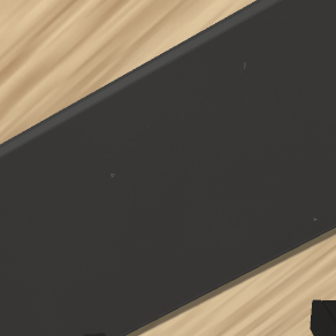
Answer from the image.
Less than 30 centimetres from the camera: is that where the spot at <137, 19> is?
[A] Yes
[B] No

A

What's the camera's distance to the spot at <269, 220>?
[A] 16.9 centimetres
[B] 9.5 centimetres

A

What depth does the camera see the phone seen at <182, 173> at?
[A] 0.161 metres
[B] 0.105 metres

A

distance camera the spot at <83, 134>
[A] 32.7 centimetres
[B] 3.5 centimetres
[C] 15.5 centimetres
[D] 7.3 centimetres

C

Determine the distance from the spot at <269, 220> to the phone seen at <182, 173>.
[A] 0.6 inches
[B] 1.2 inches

B

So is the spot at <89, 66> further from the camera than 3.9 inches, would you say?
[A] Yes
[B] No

A

